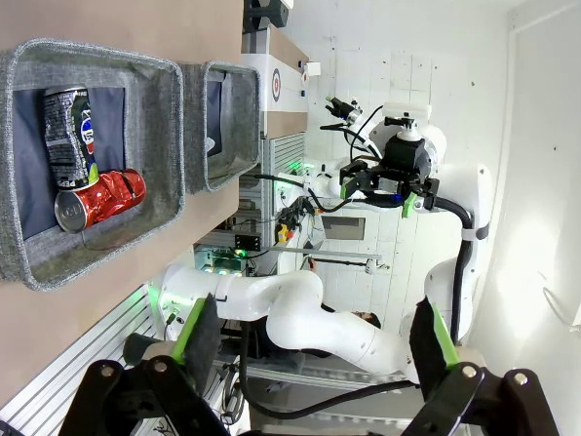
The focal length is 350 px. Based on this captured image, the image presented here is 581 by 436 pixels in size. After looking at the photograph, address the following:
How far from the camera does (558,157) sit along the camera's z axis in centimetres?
210.0

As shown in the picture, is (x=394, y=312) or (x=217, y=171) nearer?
(x=217, y=171)

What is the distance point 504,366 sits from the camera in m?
2.516

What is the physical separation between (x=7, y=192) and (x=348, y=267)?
11.763 ft

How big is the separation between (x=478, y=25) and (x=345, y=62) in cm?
141.1

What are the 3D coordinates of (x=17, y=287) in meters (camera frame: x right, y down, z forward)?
(-0.292, 0.073, 0.293)

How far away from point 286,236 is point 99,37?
5.847 ft

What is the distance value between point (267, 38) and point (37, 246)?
1.597 m

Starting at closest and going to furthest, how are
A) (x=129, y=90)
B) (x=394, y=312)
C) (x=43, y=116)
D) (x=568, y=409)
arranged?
(x=43, y=116) → (x=129, y=90) → (x=568, y=409) → (x=394, y=312)

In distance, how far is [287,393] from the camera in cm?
318.7

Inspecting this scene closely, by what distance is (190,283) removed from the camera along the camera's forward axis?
851 mm

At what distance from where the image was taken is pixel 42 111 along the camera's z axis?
0.304 m

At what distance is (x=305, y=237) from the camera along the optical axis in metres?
2.552

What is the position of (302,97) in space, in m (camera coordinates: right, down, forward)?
(0.087, -0.891, 2.511)

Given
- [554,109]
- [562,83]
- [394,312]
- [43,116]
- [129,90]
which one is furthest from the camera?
[394,312]

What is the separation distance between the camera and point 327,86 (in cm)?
327.5

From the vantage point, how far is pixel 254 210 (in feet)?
6.785

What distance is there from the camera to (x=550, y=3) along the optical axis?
6.366 feet

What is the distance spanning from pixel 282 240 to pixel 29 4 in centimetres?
188.5

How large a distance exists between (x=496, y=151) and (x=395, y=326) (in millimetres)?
2174

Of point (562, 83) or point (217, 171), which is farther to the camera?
point (562, 83)

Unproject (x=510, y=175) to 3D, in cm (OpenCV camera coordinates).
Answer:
(209.1, -41.1, 291.2)
